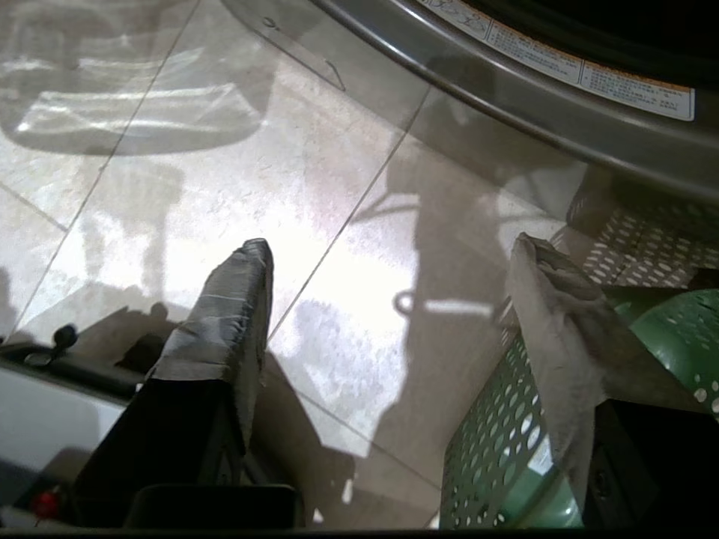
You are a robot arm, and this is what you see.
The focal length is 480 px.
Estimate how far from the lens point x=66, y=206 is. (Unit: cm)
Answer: 71.1 centimeters
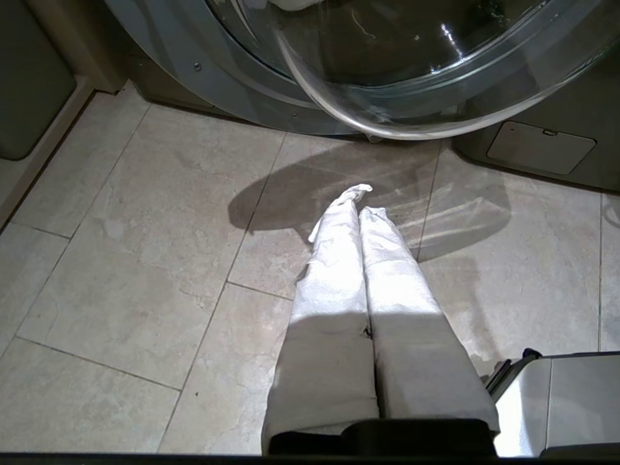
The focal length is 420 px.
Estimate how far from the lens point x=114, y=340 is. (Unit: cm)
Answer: 79.6 centimeters
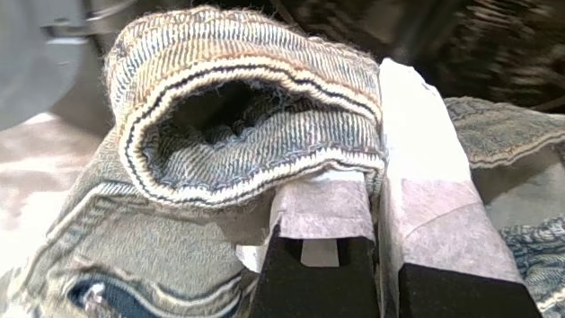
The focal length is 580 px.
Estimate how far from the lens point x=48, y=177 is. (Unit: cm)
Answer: 107.1 centimeters
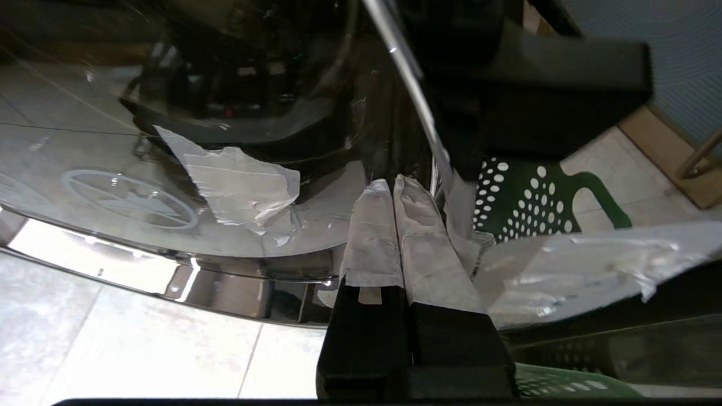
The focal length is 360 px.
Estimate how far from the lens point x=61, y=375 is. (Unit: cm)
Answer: 66.1 centimeters
